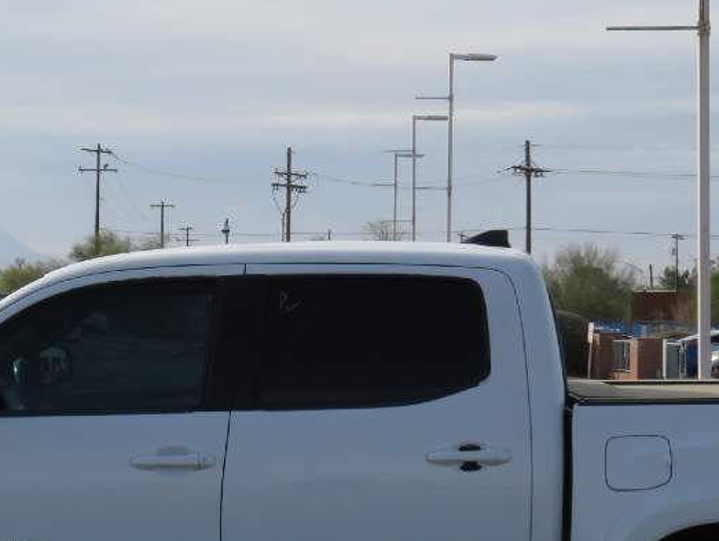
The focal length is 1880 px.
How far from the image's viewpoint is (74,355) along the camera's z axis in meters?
6.92

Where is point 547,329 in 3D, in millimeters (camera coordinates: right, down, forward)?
(690, 217, 6933)

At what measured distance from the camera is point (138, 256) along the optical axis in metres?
7.03

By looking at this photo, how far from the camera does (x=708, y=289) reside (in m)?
22.9

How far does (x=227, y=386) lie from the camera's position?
6.85 m

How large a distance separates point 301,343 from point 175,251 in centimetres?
59

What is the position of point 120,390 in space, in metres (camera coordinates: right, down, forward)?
(-0.88, 0.44, 6.88)

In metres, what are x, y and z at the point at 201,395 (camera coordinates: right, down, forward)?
(-0.58, 0.46, 6.83)

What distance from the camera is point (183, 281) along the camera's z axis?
23.1 feet

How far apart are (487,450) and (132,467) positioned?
1.26 meters

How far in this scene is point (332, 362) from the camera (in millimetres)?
6896

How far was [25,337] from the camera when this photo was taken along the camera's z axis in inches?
273

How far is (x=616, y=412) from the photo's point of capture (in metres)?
6.73

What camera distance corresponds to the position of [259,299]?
6.99m
